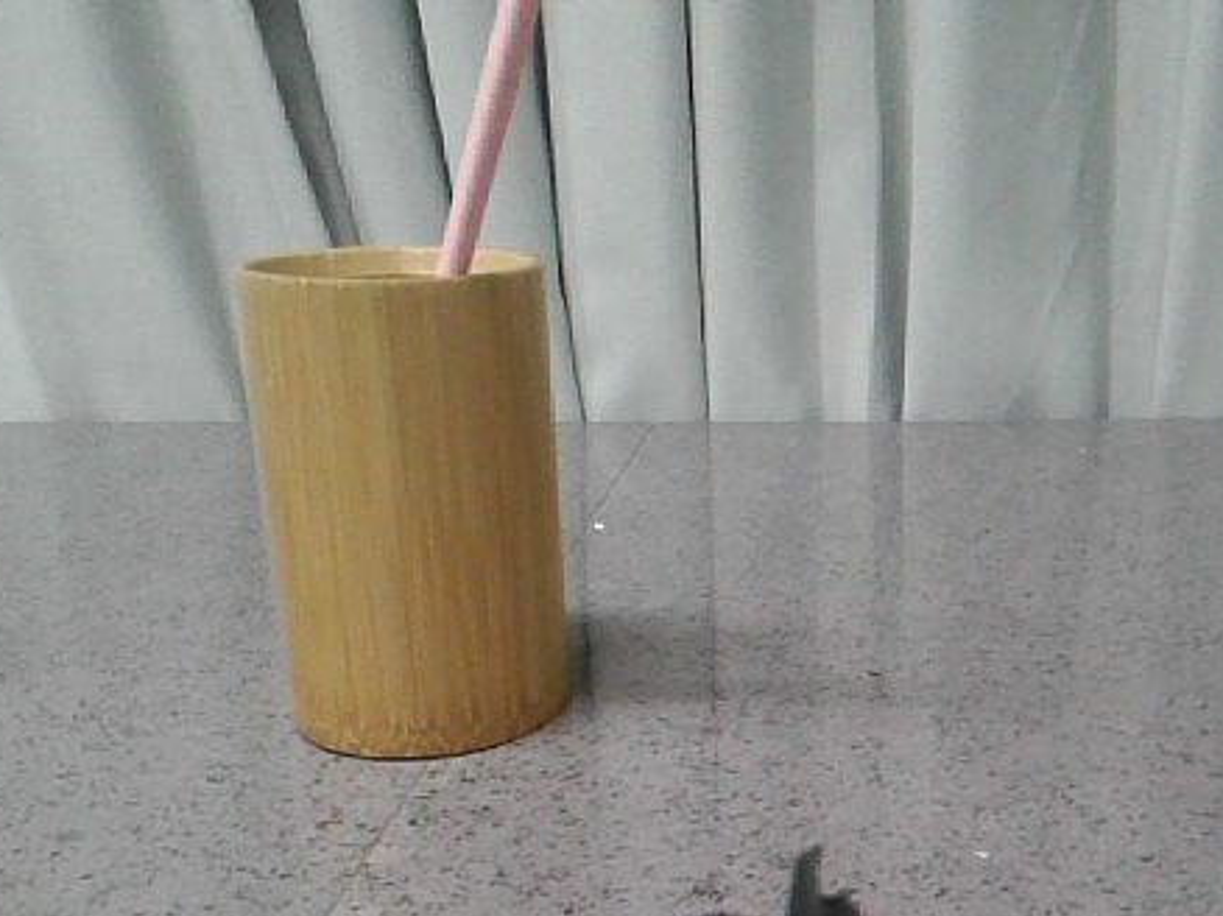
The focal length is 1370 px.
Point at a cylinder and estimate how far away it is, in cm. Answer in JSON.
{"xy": [411, 504], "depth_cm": 35.5}
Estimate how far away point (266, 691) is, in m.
0.43
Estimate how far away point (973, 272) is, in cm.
72.3
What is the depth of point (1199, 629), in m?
0.46
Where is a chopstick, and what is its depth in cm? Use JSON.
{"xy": [490, 127], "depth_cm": 32.5}
